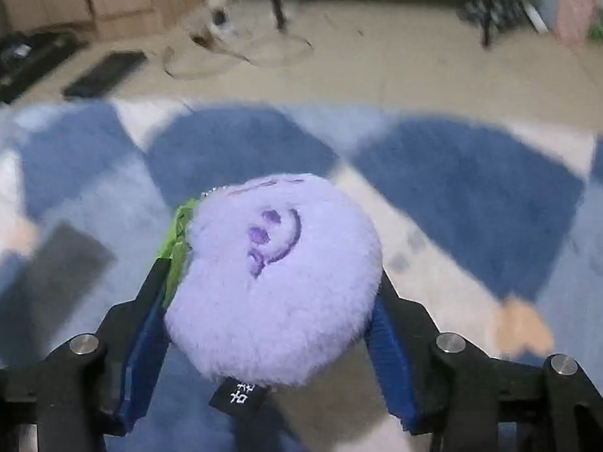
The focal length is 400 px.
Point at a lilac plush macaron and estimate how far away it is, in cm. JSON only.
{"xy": [277, 289], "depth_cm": 9.0}
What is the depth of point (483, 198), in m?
0.178
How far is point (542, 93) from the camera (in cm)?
101.0
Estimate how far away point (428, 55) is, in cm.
123.6
